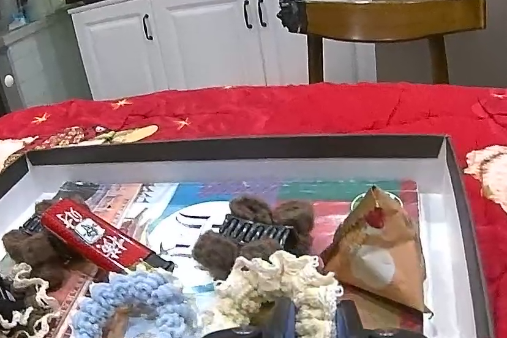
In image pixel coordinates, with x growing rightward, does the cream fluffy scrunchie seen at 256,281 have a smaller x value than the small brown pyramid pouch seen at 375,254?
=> yes
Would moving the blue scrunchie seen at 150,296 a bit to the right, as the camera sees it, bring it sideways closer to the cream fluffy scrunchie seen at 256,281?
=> yes
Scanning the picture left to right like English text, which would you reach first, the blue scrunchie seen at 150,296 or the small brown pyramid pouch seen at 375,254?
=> the blue scrunchie
